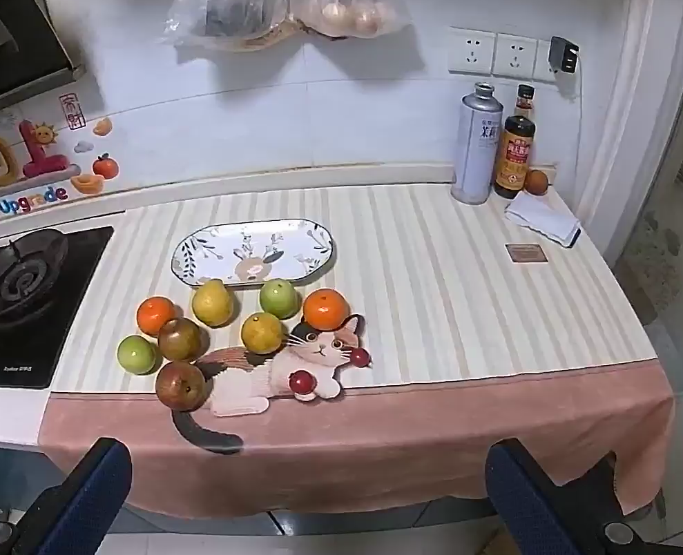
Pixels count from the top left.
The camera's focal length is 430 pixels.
**How much further away from here is the spot at (252, 169) than the spot at (540, 313)? Roughly is fine.**
By about 220 mm.

**For this image, is the oval patterned plate at (318, 247) less than 410 mm away from the camera? Answer yes or no.**
No.

**The folded cloth at (546, 219) is how far from the camera? Roughly is fine.**
Maybe 783 mm.

**Please estimate how far the folded cloth at (546, 219) lies from the oval patterned plate at (318, 247). Roughly is fine.**
Around 460 mm.

**Depth to the spot at (381, 50), please. Roughly is fine.**
Approximately 693 mm.

**Is it more than 400 mm from the camera to the spot at (507, 236)? Answer yes or no.**
Yes.

